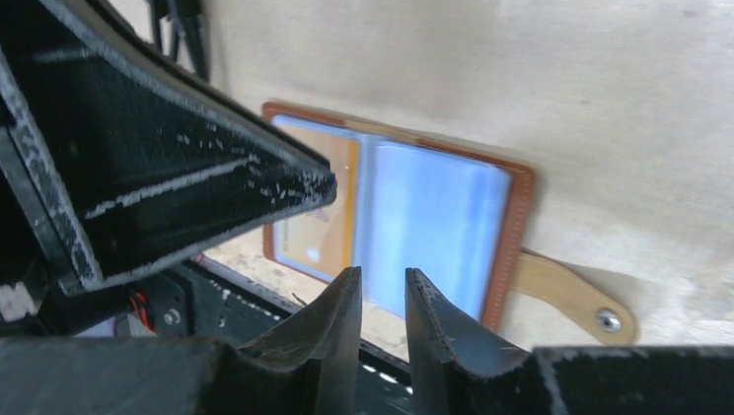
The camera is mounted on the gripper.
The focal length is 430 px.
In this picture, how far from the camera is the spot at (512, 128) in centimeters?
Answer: 18.2 cm
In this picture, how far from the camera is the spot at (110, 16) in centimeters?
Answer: 12.8 cm
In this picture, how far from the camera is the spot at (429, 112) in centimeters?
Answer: 20.1 cm
